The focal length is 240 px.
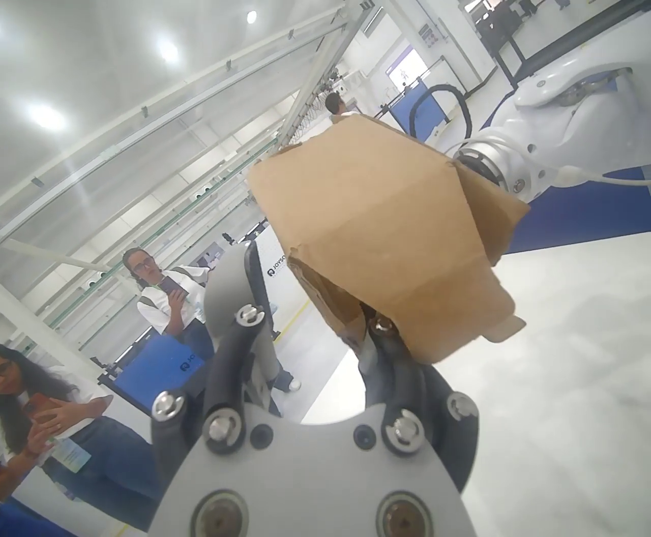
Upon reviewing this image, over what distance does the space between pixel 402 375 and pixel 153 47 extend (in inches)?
189.80

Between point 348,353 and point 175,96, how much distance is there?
16.729 feet

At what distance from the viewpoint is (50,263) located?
146.18 inches

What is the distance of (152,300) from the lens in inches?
63.86

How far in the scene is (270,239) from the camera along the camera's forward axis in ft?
10.821

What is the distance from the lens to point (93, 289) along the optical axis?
4416 millimetres

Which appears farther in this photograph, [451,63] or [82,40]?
[451,63]

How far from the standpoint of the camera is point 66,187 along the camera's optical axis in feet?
10.456

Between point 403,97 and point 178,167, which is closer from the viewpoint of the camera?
point 403,97

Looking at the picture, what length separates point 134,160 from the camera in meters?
4.197

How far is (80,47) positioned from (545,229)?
4.465 m

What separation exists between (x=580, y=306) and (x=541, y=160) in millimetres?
297

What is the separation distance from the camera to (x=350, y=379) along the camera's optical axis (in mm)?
601

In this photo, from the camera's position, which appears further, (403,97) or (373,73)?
(373,73)

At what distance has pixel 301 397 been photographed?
1944mm

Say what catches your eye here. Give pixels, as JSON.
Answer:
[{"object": "carton", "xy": [376, 213]}]

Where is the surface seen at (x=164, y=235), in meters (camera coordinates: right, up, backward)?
(-3.288, 0.710, -5.158)

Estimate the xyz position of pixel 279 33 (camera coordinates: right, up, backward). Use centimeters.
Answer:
(-67.2, 432.7, -425.0)
